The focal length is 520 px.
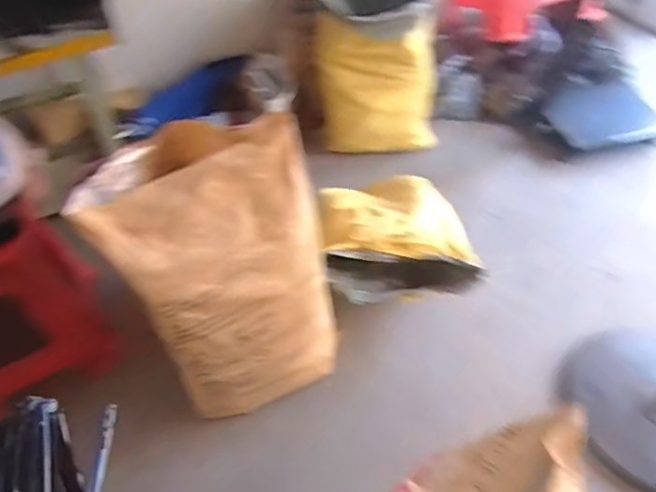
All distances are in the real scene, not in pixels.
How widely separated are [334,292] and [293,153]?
1.290 ft

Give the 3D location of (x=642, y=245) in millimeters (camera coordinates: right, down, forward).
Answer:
(941, -1, 1643)

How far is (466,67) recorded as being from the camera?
7.025ft

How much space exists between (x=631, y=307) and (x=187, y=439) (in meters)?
1.313

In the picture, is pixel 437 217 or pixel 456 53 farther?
pixel 456 53

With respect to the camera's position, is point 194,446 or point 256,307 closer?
point 256,307

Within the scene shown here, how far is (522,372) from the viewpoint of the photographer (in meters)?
1.496

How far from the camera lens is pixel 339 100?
6.645 ft

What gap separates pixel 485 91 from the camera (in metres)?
2.151

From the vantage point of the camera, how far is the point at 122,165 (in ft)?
3.412

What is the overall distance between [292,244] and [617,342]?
0.995 meters

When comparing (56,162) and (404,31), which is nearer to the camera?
(404,31)

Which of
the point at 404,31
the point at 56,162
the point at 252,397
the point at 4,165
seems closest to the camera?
the point at 4,165

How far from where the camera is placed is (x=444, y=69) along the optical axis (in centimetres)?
213.2

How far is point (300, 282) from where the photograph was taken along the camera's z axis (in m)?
1.199

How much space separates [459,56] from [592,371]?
4.277ft

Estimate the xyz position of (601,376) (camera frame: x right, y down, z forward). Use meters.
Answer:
(0.721, 0.347, 1.442)

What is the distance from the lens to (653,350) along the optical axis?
1.473m

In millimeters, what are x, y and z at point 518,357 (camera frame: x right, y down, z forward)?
(541, 318, 1537)

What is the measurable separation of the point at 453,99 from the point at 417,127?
0.789 ft

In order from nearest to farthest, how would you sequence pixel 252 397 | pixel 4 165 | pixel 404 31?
pixel 4 165
pixel 252 397
pixel 404 31

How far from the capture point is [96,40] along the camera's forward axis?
1.430m

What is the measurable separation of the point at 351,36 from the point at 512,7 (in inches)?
25.30
